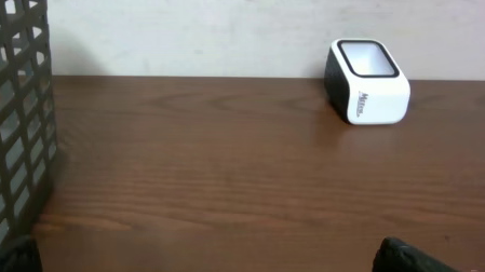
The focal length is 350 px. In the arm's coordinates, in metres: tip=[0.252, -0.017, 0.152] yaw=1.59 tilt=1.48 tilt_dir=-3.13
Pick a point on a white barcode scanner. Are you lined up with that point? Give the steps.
White barcode scanner: pixel (365, 81)
Going straight down, the gripper lands: below the image
Offset right in the image ≈ 0.218 m
Offset up in the image ≈ 0.370 m
Image right, in the arm's axes = (cos(yaw), sin(yaw)) = (cos(1.59), sin(1.59)) = (-0.019, 1.000)
Image up, in the arm's axes = (-sin(yaw), cos(yaw)) = (-1.000, -0.019)
Move = offset right × image right + offset up × image up = 0.218 × (-0.019, 1.000) + 0.370 × (-1.000, -0.019) = (-0.374, 0.211) m
Target = tip + move = (0.252, -0.017) + (-0.374, 0.211) = (-0.122, 0.194) m
Distance to move = √((-0.374)² + 0.211²) = 0.429 m
Lined up (within 0.02 m)? 0.429 ≥ 0.02, so no
